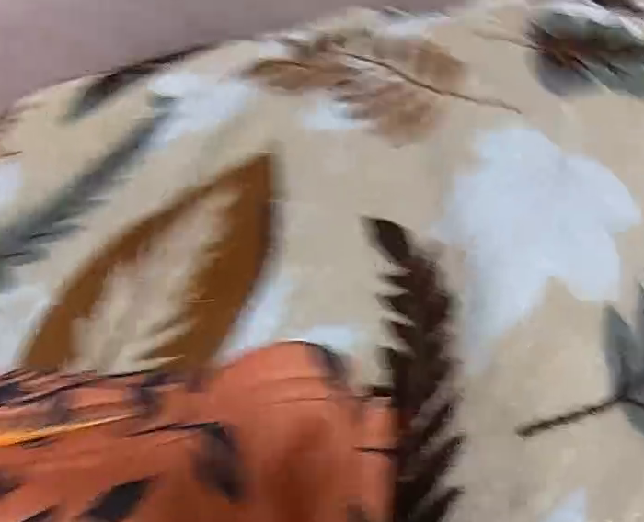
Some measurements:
<question>What's the depth of point (x=494, y=78) in this frame?</question>
<answer>Around 13.0 inches.</answer>
<question>Quick one: depth of point (x=499, y=492)?</question>
<answer>Around 6.6 inches.</answer>
<question>how far away is point (x=98, y=432) from the camera in this shot</question>
<answer>Around 7.2 inches.</answer>
<question>How far away does point (x=285, y=134) sit from the point where this was shot?</question>
<answer>Around 12.8 inches.</answer>
